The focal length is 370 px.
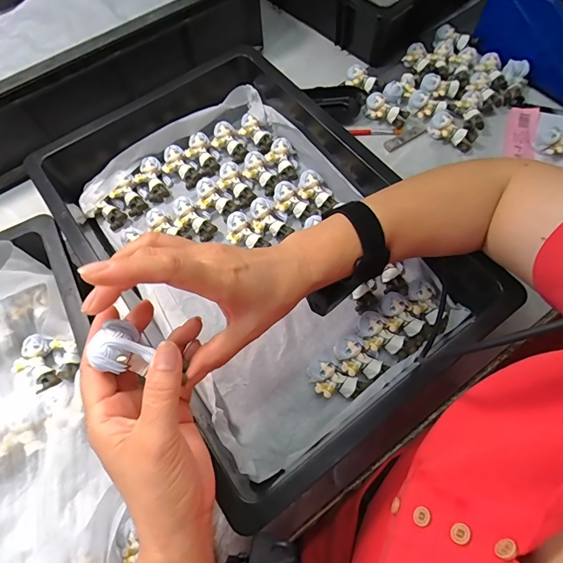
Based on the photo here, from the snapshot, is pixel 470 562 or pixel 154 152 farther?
pixel 154 152

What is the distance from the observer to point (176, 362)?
220 mm

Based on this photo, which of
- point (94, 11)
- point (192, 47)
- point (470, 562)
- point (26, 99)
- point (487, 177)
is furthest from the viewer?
point (94, 11)

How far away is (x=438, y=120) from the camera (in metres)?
0.479

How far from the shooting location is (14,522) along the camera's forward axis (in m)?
0.320

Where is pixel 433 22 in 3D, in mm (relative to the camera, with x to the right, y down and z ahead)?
(219, -374, 535)

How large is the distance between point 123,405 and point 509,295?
311 mm

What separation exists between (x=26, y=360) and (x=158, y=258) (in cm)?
27.9

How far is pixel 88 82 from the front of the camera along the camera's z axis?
471 millimetres

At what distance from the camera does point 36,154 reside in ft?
1.344

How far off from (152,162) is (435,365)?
0.413 m

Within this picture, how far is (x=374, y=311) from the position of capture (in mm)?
390

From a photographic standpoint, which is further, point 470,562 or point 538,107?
point 538,107

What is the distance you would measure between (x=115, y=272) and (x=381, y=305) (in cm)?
28.9

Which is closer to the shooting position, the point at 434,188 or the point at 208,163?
the point at 434,188

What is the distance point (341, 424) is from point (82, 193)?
40.2 centimetres

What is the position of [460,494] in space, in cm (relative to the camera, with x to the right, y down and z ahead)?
(11.1, 13.2, 23.1)

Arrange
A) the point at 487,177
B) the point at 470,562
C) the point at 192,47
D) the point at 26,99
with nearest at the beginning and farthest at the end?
the point at 470,562, the point at 487,177, the point at 26,99, the point at 192,47

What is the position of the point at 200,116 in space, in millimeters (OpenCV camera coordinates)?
(-107, -218, 490)

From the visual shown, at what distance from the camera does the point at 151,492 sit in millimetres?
198

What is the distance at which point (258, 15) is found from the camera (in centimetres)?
52.7

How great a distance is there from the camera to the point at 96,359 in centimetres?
21.8

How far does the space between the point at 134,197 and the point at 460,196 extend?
375mm
